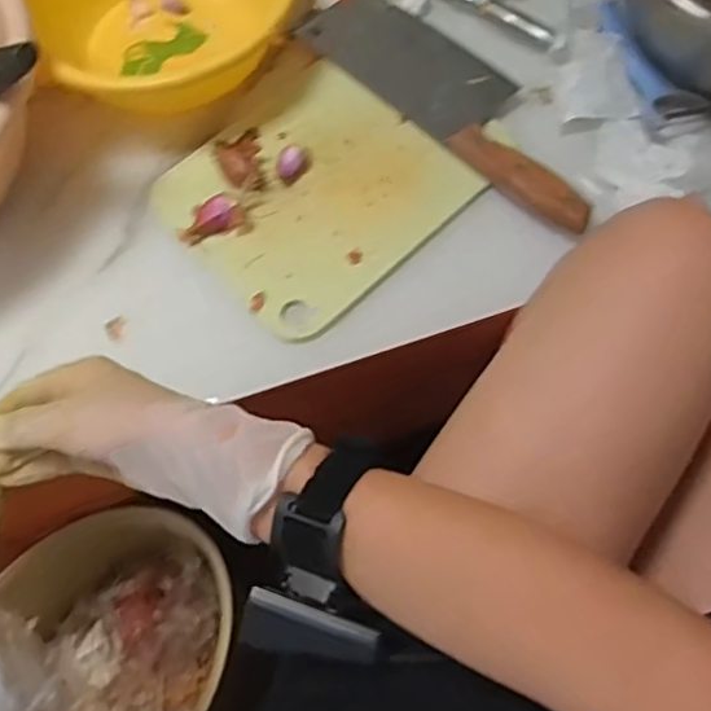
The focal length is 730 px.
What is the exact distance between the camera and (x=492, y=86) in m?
0.567

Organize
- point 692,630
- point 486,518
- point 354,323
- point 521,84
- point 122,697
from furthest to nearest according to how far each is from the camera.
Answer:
point 122,697, point 521,84, point 354,323, point 486,518, point 692,630

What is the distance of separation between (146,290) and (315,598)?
25.3cm

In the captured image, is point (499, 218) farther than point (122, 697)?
No

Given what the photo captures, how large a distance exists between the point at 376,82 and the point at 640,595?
413 millimetres

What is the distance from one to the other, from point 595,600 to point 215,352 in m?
0.281

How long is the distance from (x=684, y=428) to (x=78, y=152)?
0.458m

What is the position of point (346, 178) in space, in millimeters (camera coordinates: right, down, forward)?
(-7, -134, 542)

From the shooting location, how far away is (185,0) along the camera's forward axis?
605 millimetres

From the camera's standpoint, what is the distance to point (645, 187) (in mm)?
525

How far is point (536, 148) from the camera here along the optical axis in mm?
560

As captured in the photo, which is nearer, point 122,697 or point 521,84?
point 521,84

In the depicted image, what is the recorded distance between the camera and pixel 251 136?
55.4 cm

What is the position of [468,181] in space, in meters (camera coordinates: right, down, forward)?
(0.082, -0.127, 0.530)

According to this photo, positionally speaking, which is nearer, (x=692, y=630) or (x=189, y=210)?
(x=692, y=630)

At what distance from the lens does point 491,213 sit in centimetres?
52.1

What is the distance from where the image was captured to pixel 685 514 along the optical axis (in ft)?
1.374

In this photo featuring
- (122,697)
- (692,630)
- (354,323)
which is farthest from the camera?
(122,697)

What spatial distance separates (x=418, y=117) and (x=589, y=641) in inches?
15.07

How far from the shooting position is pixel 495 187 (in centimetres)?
52.8

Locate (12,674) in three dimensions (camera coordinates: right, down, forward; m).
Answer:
(-0.173, 0.159, 0.374)

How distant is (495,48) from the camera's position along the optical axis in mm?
579

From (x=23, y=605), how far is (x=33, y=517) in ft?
0.254
